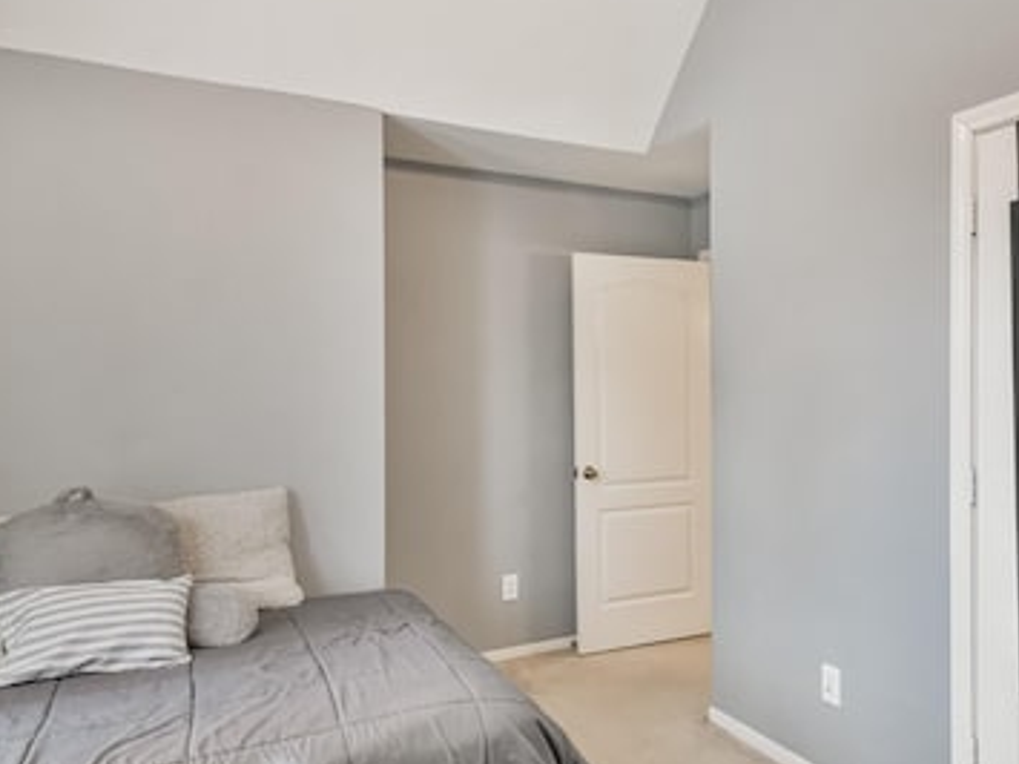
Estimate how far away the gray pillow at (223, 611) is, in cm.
227.3
